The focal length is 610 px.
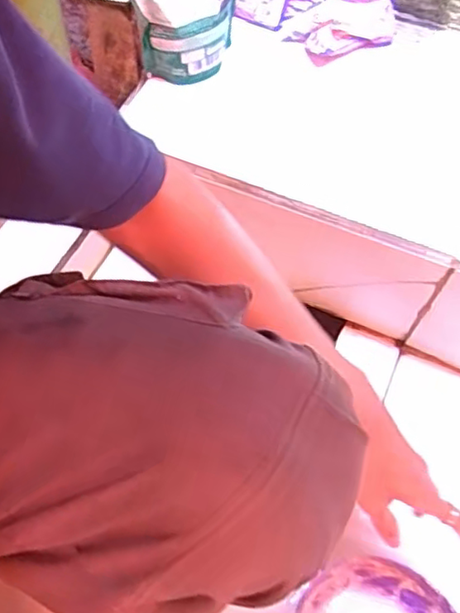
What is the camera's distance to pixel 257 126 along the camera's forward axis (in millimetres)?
825

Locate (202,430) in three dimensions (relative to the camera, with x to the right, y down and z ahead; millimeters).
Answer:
(-12, 46, 248)

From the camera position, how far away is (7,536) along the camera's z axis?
1.031 feet

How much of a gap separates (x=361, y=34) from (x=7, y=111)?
2.023 feet

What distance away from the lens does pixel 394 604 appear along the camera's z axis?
65.5 cm

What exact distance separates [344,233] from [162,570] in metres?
0.470

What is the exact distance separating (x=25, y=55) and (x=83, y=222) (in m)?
0.118

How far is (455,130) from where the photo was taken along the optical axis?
809 mm

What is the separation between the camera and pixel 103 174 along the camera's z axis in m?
0.328

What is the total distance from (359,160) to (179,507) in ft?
2.281

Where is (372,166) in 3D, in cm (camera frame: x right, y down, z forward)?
(19.4, -19.9, 85.3)

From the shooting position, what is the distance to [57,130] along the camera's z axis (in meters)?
0.291

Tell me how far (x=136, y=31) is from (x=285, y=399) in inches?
23.09

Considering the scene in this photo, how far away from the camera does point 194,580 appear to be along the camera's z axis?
0.803 ft

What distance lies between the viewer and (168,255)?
15.63 inches

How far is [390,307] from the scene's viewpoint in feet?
2.452

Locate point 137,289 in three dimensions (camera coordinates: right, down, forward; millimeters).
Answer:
(-52, -12, 340)
